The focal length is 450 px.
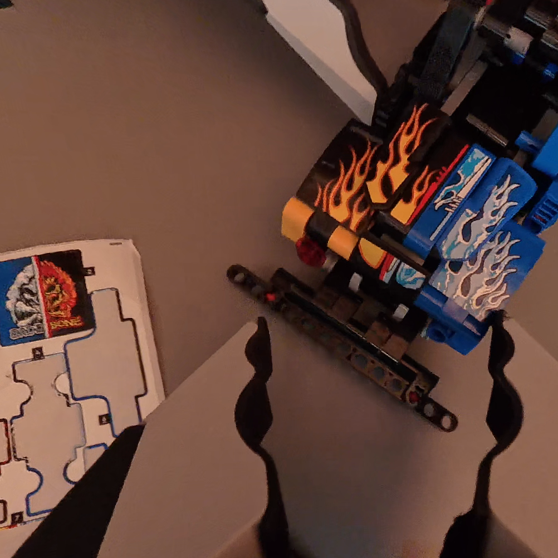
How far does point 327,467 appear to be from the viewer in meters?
0.161

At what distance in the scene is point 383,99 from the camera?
0.161 meters

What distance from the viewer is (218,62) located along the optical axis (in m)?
0.234

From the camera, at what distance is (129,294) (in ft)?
0.632

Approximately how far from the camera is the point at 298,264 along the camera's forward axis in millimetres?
193

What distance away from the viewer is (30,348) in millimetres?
188

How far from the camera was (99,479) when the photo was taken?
80mm

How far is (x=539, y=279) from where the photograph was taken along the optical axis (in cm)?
18.2

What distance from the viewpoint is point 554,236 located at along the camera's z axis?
0.189m
